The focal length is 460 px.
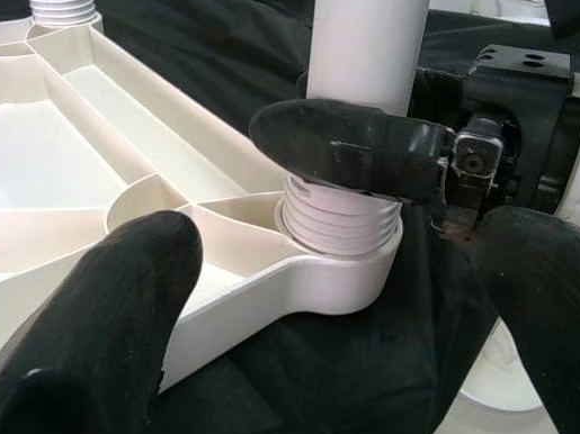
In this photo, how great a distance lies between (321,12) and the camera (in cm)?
14.0

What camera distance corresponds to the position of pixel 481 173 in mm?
122

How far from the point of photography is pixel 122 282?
68 millimetres

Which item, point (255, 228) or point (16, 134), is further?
point (16, 134)

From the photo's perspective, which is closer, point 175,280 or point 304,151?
point 175,280

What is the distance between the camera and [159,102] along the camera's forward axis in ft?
0.98

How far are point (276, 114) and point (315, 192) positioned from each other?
3.1 cm

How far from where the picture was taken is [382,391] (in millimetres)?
170

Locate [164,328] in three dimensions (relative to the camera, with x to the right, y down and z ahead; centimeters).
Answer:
(-2.1, 1.9, 7.8)

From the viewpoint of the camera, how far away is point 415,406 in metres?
0.17

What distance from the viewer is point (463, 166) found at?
123mm

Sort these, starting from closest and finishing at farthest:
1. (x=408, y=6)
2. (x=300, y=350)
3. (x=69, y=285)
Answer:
(x=69, y=285) → (x=408, y=6) → (x=300, y=350)

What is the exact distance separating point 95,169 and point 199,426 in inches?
5.92

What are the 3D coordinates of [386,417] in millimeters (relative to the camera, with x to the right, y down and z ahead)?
(35, 72, 165)

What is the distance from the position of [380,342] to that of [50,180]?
181mm

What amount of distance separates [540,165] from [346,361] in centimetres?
10.0

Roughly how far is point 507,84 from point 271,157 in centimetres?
7.7

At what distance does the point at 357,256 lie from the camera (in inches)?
6.91

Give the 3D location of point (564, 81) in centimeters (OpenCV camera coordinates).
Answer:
(7.1, -3.5, 11.5)

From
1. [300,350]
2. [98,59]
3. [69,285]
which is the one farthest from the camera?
[98,59]

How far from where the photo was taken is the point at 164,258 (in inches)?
3.18

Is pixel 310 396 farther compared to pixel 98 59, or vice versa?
pixel 98 59

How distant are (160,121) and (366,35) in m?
0.20
